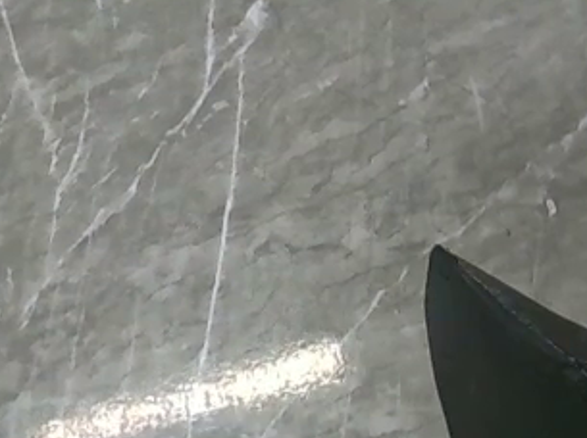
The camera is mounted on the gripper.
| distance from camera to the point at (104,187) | 42 cm |
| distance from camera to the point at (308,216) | 38 cm |
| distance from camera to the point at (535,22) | 37 cm |
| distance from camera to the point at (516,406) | 11 cm |
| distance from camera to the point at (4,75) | 46 cm |
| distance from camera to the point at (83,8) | 45 cm |
